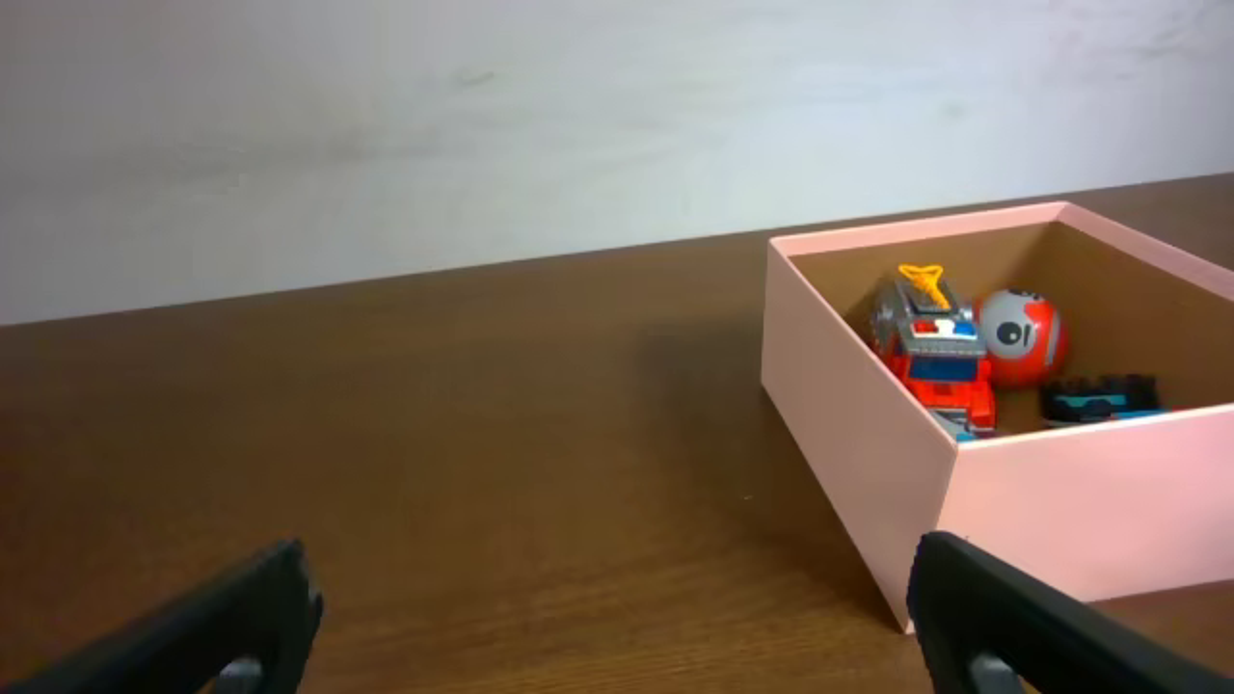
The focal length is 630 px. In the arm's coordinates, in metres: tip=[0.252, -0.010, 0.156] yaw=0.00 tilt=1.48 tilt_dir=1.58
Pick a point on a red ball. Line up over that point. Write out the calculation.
Red ball: pixel (1022, 328)
Going straight down, the gripper lands: below the picture
Error right in the picture ≈ 0.224 m
Error up in the picture ≈ 0.247 m
Picture right, in the arm's axes = (cos(yaw), sin(yaw)) = (cos(0.00), sin(0.00)) = (1.000, 0.000)
Picture up, in the arm's axes = (-sin(yaw), cos(yaw)) = (0.000, 1.000)
Move = error right × picture right + error up × picture up = 0.224 × (1.000, 0.000) + 0.247 × (0.000, 1.000) = (0.224, 0.247) m
New position = tip + move = (0.252, -0.010) + (0.224, 0.247) = (0.476, 0.237) m
Distance to move = √(0.224² + 0.247²) = 0.333 m
Lined up already (within 0.02 m)? 0.333 ≥ 0.02, so no
